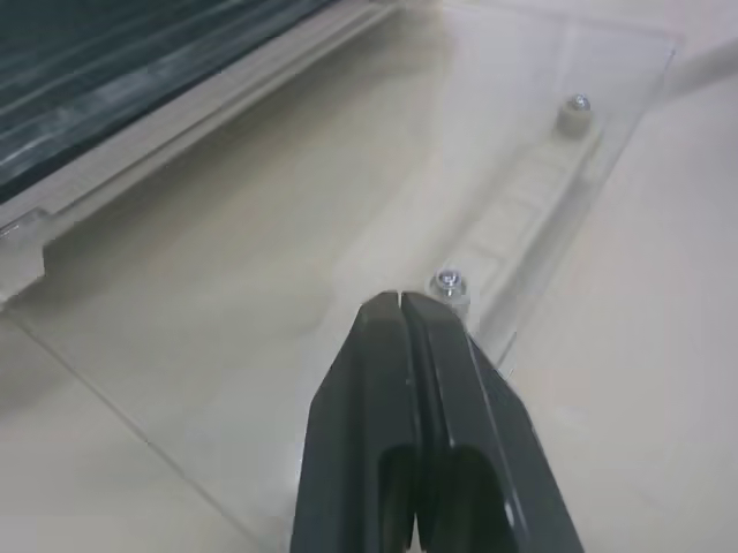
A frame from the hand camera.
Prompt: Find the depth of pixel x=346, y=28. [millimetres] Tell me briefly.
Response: Looks like 201 millimetres.

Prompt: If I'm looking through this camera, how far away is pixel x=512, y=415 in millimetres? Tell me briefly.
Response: The camera is 64 millimetres from pixel x=512, y=415.

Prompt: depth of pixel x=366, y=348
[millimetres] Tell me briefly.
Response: 71 millimetres or so.

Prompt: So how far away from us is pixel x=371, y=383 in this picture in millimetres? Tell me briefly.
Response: Estimated at 65 millimetres.

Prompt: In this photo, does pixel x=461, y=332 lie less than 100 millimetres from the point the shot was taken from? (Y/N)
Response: Y

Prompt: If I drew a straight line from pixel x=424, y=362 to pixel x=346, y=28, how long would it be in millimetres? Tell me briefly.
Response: It comes to 183 millimetres.

